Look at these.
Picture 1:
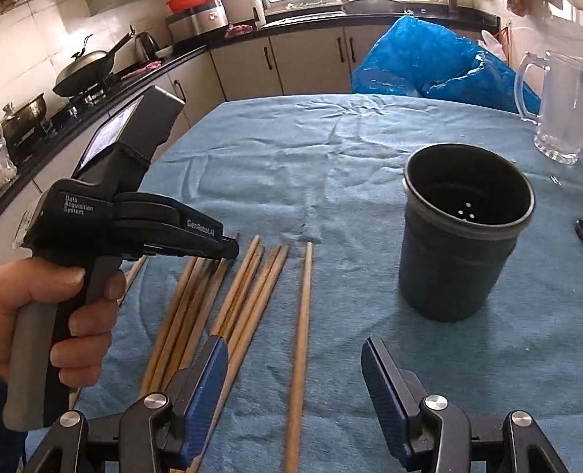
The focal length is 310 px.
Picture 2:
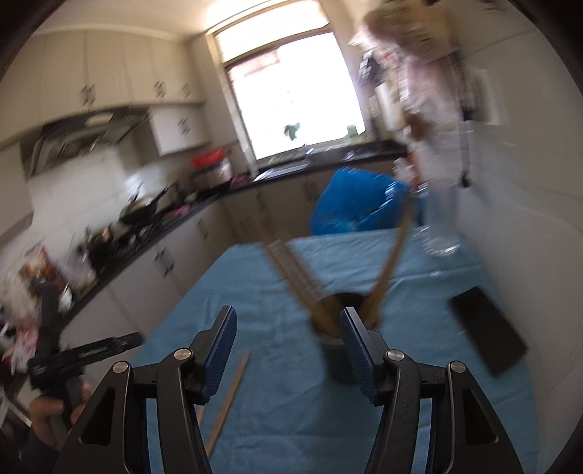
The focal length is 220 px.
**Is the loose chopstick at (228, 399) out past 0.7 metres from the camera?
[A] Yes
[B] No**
[B]

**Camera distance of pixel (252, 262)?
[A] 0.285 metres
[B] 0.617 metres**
[B]

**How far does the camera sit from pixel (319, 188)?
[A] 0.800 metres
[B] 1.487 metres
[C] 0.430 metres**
[B]

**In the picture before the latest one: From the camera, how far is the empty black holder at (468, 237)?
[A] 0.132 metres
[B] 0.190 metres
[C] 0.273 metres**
[A]

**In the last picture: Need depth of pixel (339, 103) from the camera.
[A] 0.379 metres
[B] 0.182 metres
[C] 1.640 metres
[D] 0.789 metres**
[C]

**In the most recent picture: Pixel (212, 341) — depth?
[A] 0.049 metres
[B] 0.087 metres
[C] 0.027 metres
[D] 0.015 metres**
[B]

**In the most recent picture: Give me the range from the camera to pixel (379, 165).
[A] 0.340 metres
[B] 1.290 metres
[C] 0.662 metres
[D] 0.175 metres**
[B]

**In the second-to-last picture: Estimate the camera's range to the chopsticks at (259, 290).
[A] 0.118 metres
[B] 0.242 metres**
[B]

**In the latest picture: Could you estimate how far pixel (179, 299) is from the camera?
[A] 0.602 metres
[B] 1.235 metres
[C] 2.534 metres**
[B]

